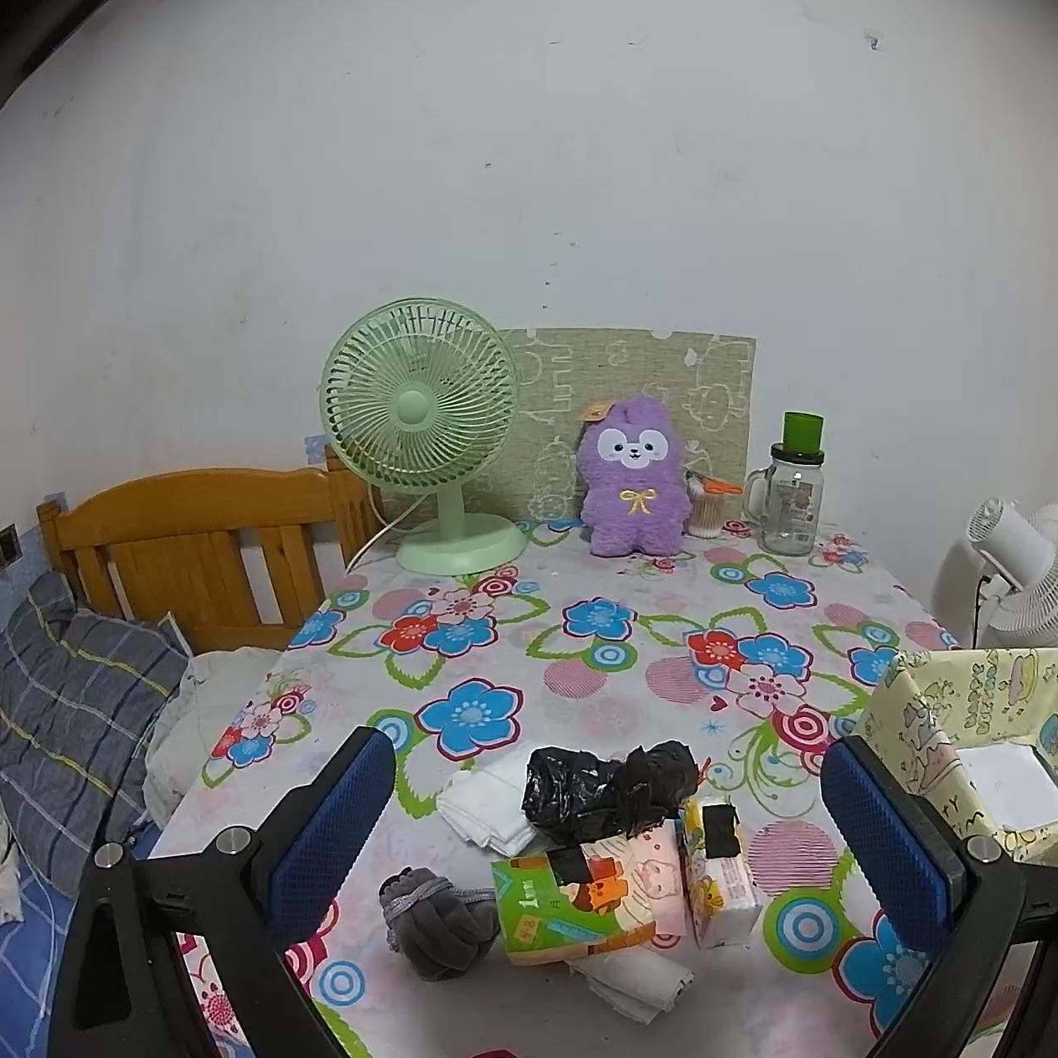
Input: Depth to the black plastic bag, please. Answer in a sentence.
Output: I'd estimate 24.1 cm.
Input: From this photo, how wide is the purple plush toy? Answer in a sentence.
Output: I'd say 12.8 cm.
Input: What's the depth to the purple plush toy? Tell me briefly.
Output: Somewhere near 63.6 cm.
